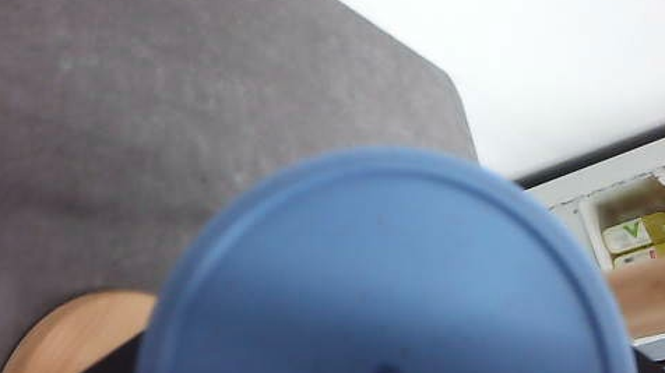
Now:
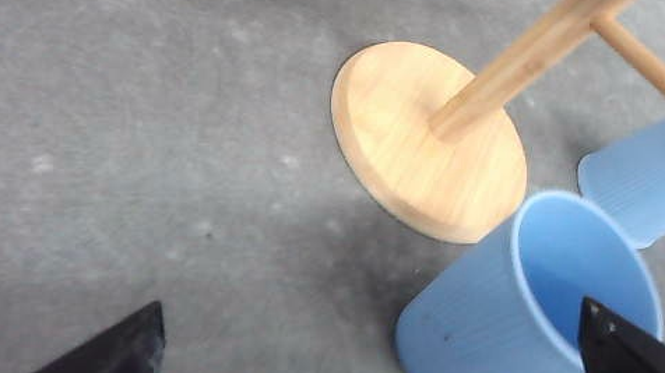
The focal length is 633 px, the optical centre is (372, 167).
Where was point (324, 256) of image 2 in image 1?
out of view
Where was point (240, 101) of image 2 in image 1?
out of view
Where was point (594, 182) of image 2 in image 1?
out of view
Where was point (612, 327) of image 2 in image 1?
on the gripper
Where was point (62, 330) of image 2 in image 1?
out of view
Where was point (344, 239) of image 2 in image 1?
out of view
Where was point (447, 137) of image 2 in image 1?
out of view
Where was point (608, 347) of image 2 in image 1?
on the gripper
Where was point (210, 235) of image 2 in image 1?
out of view
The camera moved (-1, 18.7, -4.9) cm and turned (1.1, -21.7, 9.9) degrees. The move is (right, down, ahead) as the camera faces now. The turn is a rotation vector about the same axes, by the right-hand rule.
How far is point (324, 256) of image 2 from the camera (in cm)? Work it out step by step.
In image 1: out of view, so can't triangulate
Depth by eye ≈ 34.1 cm
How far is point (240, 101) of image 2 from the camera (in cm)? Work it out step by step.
In image 1: out of view, so can't triangulate
Depth by eye ≈ 36.4 cm
